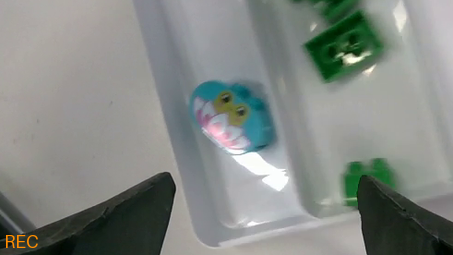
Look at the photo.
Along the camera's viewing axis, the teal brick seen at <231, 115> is 26.3 cm out.
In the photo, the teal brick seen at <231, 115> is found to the left of the gripper.
